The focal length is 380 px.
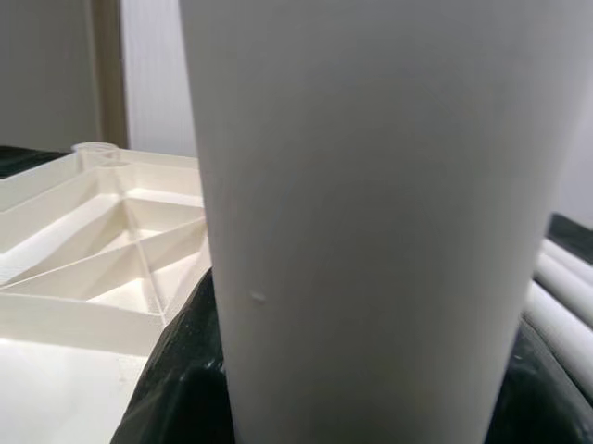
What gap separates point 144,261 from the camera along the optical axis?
261mm

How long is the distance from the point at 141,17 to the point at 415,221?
571 millimetres

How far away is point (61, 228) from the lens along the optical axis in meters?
0.292

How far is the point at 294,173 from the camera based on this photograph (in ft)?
0.153

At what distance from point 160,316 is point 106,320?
0.029 metres

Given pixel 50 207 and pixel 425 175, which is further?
pixel 50 207

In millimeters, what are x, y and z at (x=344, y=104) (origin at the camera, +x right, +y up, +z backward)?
(5, 13, -43)

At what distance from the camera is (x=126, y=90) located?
54.1 centimetres

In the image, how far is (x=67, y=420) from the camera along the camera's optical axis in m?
0.153

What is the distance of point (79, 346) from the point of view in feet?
0.641

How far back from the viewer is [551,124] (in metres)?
0.048

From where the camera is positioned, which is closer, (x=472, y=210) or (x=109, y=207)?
(x=472, y=210)

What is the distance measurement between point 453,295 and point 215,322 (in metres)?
0.038

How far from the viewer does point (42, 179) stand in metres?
0.358

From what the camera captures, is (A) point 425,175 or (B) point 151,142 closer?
(A) point 425,175

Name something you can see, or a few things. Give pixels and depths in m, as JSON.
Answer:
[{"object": "leg", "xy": [372, 223], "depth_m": 0.047}]

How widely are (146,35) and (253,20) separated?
554 millimetres

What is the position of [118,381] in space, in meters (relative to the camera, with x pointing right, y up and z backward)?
(-0.085, -0.078, -0.176)
